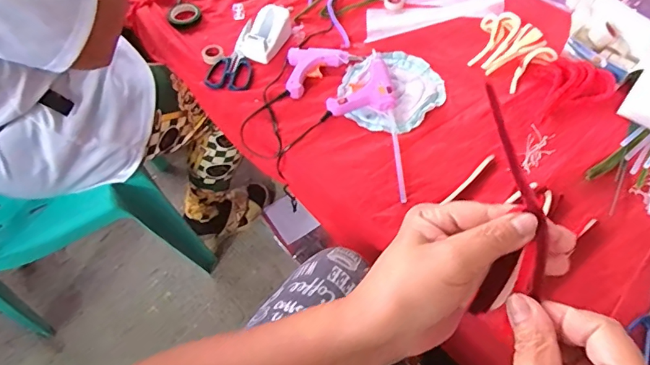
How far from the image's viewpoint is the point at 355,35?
0.827 metres

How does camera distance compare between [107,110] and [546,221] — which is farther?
[107,110]

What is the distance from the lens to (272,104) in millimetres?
734

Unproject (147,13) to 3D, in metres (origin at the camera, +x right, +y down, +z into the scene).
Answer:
(-0.340, -0.324, 0.883)

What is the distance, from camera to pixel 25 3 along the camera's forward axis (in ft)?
1.884

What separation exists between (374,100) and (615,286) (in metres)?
0.412

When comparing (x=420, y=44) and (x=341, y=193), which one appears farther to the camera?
(x=420, y=44)

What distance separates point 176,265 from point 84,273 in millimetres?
241

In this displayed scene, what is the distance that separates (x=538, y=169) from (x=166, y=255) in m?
0.907

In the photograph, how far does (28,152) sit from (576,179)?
0.805 metres

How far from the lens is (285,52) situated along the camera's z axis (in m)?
0.804

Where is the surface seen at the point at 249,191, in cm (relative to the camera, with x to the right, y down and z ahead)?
(-19.8, 2.4, 121.3)

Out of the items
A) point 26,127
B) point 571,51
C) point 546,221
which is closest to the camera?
point 546,221

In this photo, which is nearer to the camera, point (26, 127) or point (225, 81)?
point (26, 127)

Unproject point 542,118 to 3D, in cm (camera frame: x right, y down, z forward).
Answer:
(32.8, -9.7, 69.5)

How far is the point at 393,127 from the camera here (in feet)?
2.322

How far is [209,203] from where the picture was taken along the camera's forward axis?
106.7 centimetres

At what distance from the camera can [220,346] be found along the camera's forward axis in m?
0.338

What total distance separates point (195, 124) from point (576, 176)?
2.078 feet

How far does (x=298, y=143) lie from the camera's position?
2.308 ft

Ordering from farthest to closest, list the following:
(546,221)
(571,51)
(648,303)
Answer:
1. (571,51)
2. (648,303)
3. (546,221)

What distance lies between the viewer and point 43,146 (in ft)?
2.284

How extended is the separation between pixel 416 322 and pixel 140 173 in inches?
26.64
